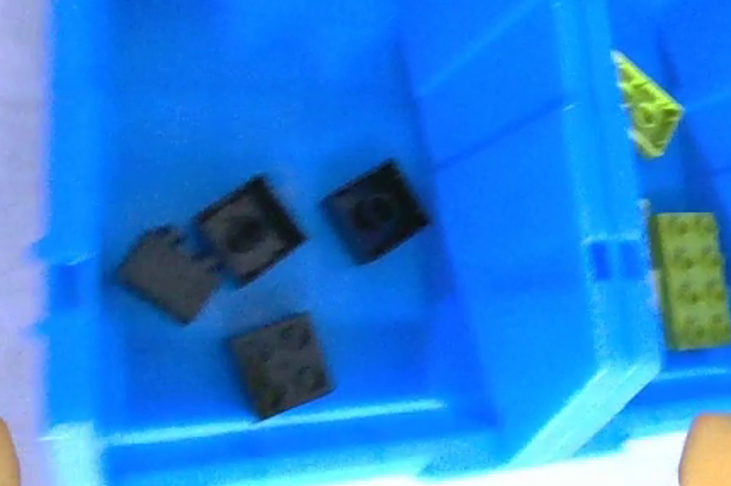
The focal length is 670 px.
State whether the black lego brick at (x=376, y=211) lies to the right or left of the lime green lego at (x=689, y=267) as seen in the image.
left
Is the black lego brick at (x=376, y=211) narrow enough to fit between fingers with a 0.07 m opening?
yes
